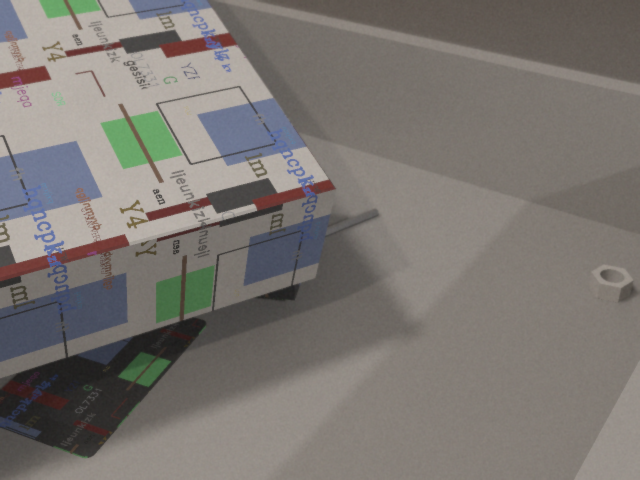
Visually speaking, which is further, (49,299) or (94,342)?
(94,342)

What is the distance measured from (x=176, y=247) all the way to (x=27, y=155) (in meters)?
0.063

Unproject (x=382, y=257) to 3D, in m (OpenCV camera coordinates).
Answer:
(0.030, 0.009, 0.416)

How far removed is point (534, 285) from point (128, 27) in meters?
0.214

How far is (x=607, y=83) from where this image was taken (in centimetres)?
41.2

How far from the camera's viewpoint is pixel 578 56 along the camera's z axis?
2411mm

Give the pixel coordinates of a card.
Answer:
[92, 389]

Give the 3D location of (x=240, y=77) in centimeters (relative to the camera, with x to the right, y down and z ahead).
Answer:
(-3.2, -6.6, 34.9)

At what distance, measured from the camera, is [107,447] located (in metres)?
0.313

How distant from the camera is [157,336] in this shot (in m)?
0.365

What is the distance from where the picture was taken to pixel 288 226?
32.0 cm

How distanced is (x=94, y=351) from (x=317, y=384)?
9.5cm

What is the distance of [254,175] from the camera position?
0.314m

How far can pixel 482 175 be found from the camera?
47.0 centimetres

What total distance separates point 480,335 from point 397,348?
0.037 meters

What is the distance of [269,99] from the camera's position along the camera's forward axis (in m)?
0.343

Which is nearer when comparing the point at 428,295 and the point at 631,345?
the point at 631,345

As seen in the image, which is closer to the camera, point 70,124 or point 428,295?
point 70,124
